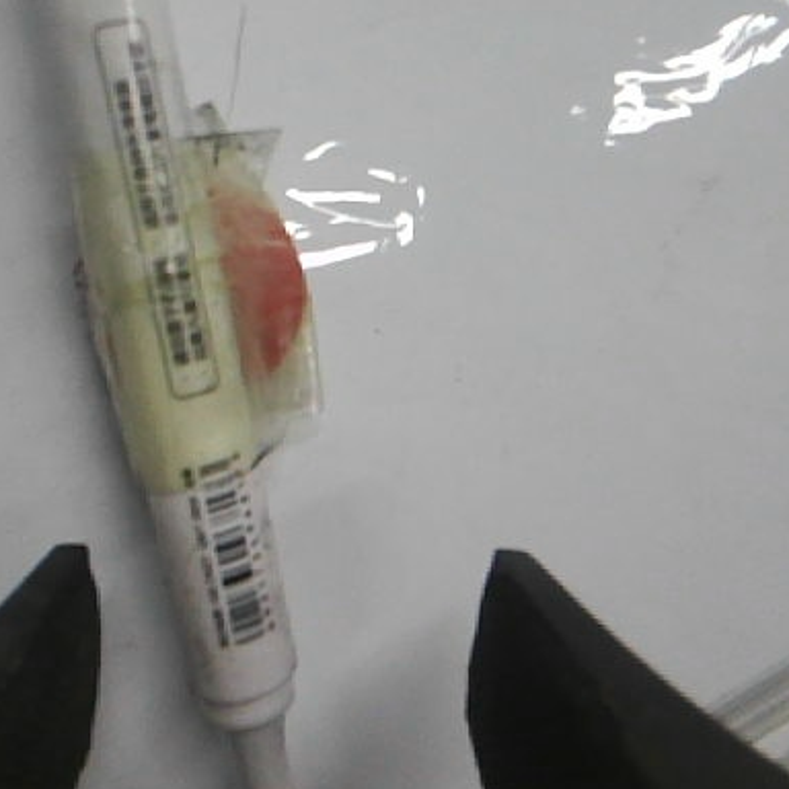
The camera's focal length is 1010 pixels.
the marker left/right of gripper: left
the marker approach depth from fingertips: 1.7 cm
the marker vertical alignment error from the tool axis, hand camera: 3.1 cm up
